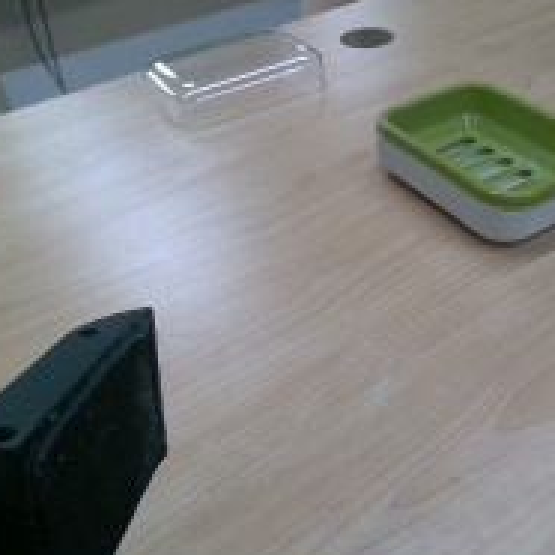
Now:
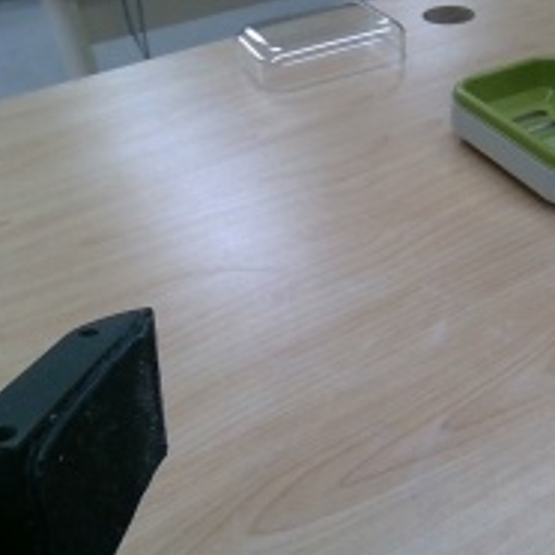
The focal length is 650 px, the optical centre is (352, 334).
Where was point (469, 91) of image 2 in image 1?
[393, 122]
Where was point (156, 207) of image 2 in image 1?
[65, 268]
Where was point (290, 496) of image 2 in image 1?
out of view
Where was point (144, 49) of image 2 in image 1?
[57, 76]
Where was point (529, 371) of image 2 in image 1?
[479, 431]
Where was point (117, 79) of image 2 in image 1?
[22, 120]
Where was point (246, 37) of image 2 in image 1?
[156, 71]
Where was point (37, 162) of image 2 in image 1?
out of view
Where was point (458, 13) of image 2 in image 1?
[376, 35]
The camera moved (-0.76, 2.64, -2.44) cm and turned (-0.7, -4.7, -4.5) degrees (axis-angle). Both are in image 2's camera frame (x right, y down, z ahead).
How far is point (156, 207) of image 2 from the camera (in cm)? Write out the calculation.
Same point in image 1: (65, 268)
Lens distortion: small
Without the rotation = (65, 268) rotated by (0.7, 4.7, 4.5) degrees = (132, 243)
Disparity in y = 243 - 207 = 36 px
Pixels from centre = 243 - 334 = -91 px
Depth = (focal length * move down - pixels from centre * move ahead) / disparity = (650 * 2.64 - (-91) * (-2.44)) / 36 = (1716 - 222.04) / 36 = 1493.96 / 36 = 41.5 cm
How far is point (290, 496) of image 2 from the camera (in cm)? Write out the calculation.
Same point in image 1: out of view, so can't triangulate
Estimated depth ~ 26.0 cm
